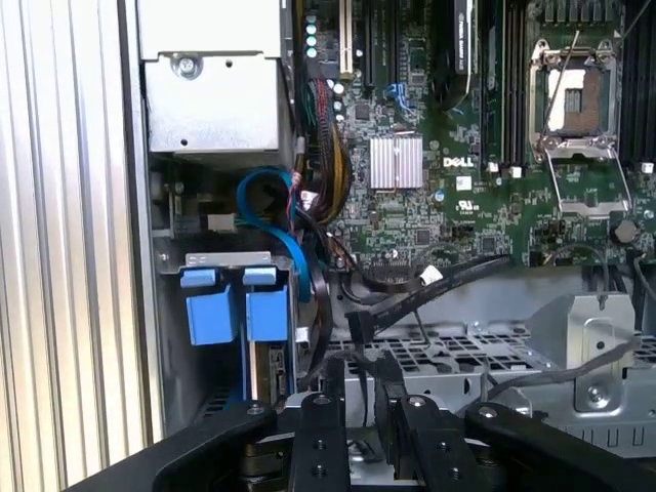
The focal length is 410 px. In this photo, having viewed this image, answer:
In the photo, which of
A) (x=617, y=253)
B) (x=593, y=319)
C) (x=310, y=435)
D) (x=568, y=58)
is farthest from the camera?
(x=617, y=253)

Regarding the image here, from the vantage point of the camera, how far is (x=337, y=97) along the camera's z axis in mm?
333

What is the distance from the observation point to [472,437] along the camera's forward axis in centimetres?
11.0

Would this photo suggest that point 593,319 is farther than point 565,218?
No

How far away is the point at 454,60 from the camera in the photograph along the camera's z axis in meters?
0.266

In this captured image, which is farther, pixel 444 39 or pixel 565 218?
pixel 565 218

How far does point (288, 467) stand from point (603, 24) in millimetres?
414

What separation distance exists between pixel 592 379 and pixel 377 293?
0.168 meters

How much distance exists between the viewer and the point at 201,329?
0.696ft

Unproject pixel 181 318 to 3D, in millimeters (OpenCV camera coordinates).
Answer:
(-89, 41, 245)

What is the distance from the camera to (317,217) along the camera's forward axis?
0.932 feet

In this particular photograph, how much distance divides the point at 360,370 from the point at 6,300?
1.056 feet

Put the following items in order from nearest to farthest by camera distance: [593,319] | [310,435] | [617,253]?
[310,435], [593,319], [617,253]

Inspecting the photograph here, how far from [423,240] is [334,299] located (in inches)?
3.70

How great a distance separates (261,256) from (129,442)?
0.931 feet

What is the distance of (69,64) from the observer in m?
0.342

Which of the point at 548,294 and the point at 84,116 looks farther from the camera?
the point at 548,294

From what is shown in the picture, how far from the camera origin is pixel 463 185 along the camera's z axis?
34.6 cm

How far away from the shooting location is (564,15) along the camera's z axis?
1.079 ft

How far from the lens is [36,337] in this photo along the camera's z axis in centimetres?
36.1

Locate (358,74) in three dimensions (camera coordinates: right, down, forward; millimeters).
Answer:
(24, -145, 332)

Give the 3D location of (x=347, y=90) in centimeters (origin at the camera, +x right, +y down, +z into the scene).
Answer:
(1.6, -13.2, 33.4)

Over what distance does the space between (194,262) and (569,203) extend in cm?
31.8
